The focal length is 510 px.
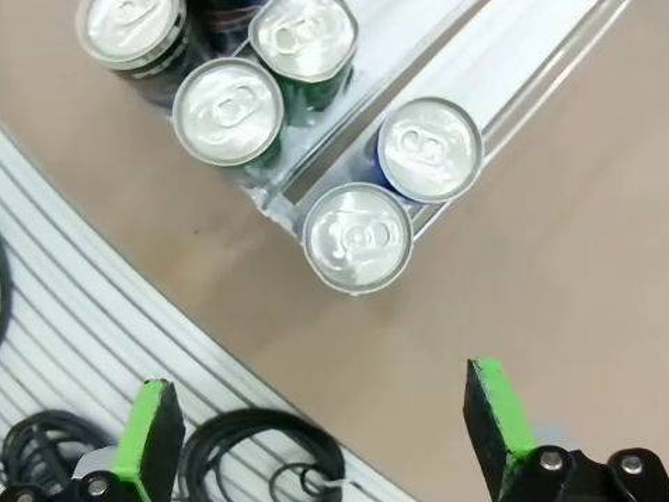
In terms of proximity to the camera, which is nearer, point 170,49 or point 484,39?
point 170,49

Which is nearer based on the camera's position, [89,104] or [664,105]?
[89,104]

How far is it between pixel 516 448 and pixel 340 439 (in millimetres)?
307

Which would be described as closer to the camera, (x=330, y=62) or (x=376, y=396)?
(x=330, y=62)

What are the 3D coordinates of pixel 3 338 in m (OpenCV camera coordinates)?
(-0.390, 0.102, 0.502)

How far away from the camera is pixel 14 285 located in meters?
0.500

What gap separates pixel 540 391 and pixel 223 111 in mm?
336

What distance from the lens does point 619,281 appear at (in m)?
0.391

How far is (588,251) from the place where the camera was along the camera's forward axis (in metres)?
0.387

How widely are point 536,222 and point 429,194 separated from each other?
18.9 centimetres

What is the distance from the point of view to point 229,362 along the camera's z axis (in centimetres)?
52.4

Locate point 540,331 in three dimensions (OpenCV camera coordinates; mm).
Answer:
(169, 66, 389)

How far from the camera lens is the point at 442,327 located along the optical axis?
0.383m

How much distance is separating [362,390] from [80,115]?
30.8cm

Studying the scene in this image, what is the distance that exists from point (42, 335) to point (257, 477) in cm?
29.3

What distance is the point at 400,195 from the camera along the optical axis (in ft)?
0.781

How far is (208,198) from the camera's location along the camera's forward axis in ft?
1.201

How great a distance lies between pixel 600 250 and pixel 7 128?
1.657 ft

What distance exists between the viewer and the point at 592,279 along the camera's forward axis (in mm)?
389

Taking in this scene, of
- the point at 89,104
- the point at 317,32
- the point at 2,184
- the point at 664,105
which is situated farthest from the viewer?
the point at 2,184

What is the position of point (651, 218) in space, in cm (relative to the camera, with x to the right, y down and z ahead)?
(28.1, -2.9, 38.9)

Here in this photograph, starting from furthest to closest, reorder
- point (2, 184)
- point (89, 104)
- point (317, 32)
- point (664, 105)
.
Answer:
point (2, 184) > point (664, 105) > point (89, 104) > point (317, 32)

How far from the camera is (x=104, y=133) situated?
356mm
